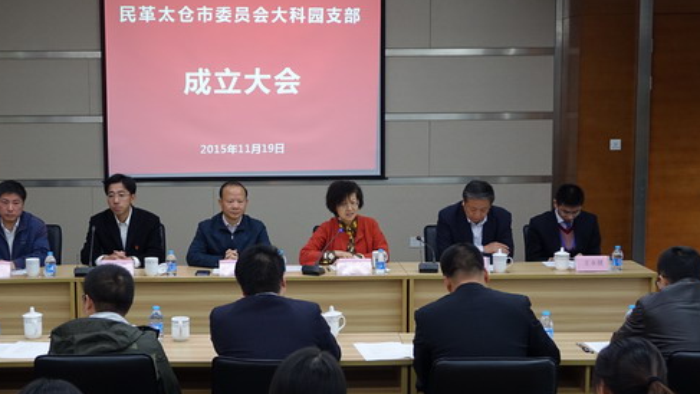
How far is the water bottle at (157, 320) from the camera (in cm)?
524.5
